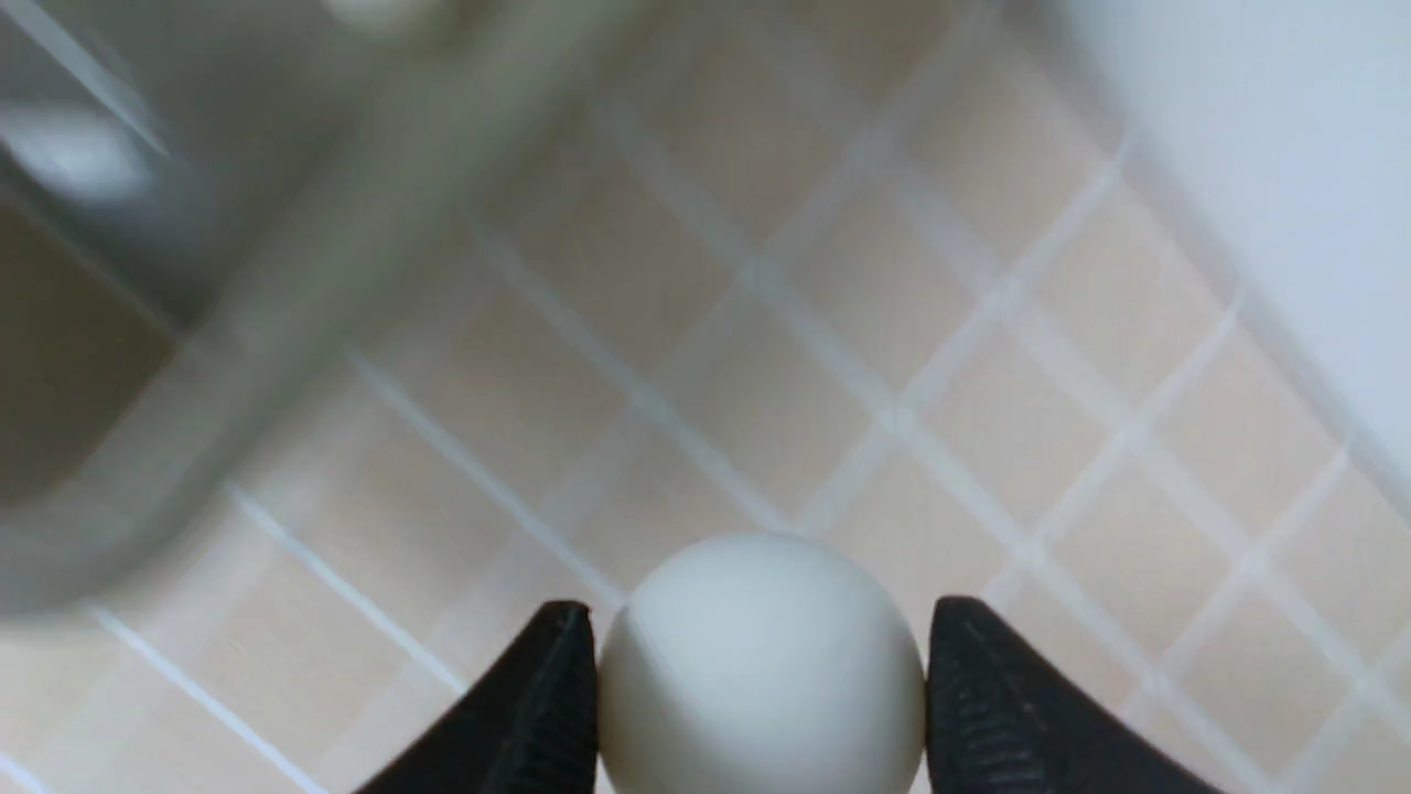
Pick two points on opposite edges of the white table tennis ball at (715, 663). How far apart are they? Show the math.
Real size ≈ 3.6 cm
Opposite edges: (600, 663), (919, 663)
Size in pixels = 919 - 600 = 319 px
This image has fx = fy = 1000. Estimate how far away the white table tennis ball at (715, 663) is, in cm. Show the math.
Depth = focal length · real size / size in pixels = 1000 · 3.6 / 319 = 11.3 cm
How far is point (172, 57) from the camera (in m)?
0.193
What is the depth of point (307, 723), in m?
0.218
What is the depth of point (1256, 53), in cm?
19.7
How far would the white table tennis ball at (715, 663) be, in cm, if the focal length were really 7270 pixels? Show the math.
Depth = focal length · real size / size in pixels = 7270 · 3.6 / 319 = 82.0 cm
